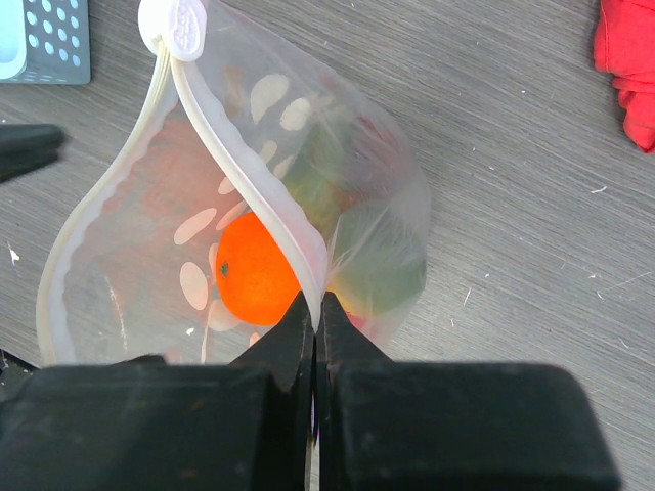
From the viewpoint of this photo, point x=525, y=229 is 339 millimeters away.
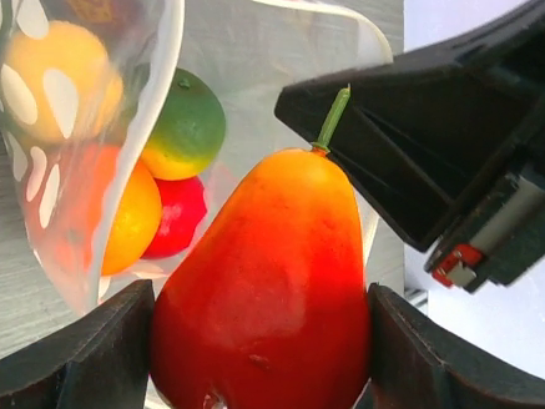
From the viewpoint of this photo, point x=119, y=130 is 149 millimeters away.
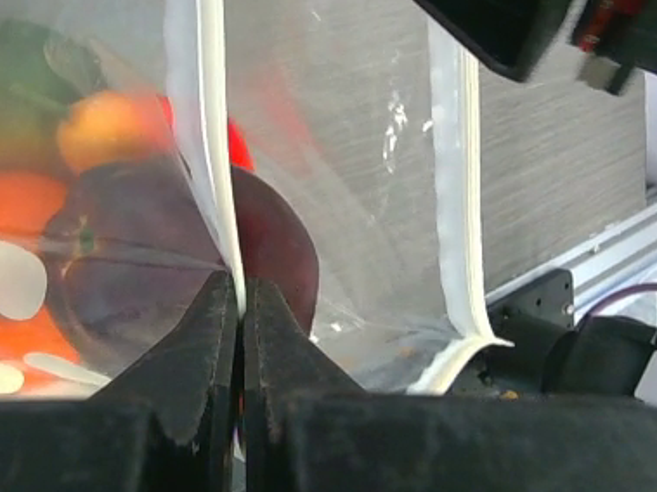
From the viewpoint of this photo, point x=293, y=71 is 422 millimeters away.
